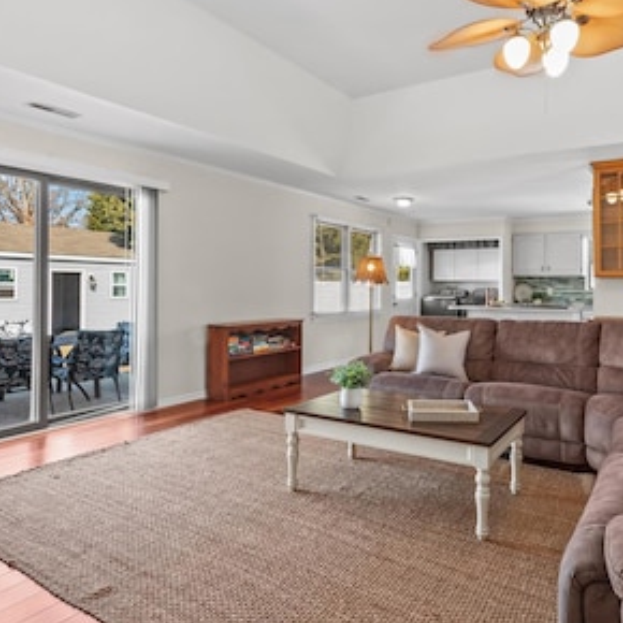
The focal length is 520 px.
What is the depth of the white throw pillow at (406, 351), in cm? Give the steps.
Endpoints: (407, 328), (402, 371)
Actual size ~ 36.4 cm
Size in pixels = sqrt((407 - 402)**2 + (371 - 328)**2) = 43 px
Depth = focal length * actual size / size in pixels = 520 * 36.4 / 43 = 440.2 cm
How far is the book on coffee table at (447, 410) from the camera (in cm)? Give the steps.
Endpoints: (406, 410), (479, 412)
Actual size ~ 38.8 cm
Size in pixels = sqrt((479 - 406)**2 + (412 - 410)**2) = 73 px
Depth = focal length * actual size / size in pixels = 520 * 38.8 / 73 = 276.4 cm
